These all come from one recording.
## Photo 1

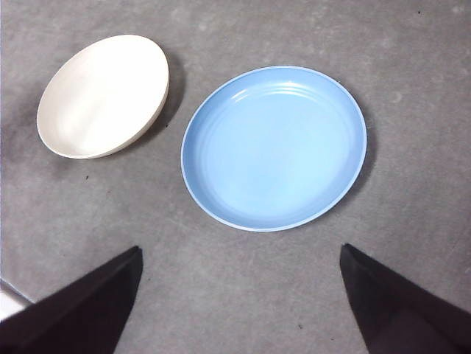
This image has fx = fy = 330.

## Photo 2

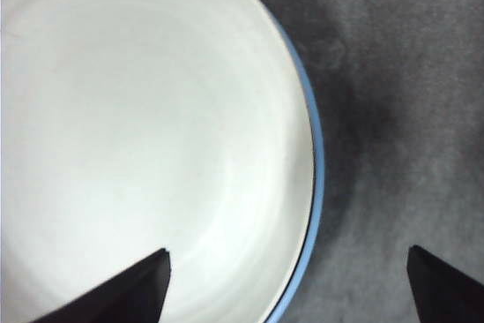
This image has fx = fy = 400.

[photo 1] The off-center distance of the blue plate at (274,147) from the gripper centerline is 3.7 centimeters right.
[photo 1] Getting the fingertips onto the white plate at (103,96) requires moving 19.8 centimeters left, 0.6 centimeters up and 38.3 centimeters forward.
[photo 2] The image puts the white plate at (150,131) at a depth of 19.4 centimeters.
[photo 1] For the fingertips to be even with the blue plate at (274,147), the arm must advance 25.5 centimeters.
